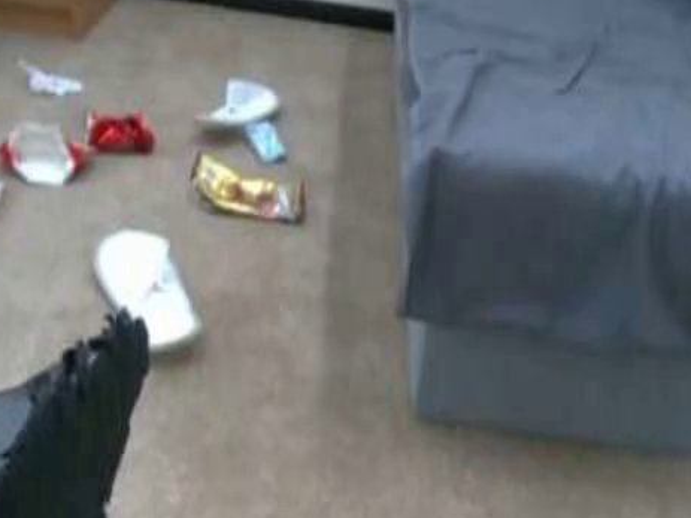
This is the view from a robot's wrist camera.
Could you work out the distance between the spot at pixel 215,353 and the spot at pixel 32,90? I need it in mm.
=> roughly 855 mm
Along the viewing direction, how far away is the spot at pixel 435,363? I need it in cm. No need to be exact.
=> roughly 88 cm
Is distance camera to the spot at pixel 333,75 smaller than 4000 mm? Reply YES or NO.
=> YES
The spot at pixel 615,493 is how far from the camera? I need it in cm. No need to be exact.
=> roughly 84 cm
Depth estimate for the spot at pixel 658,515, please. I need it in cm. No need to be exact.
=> roughly 82 cm
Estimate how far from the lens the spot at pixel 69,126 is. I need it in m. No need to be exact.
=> roughly 1.47 m
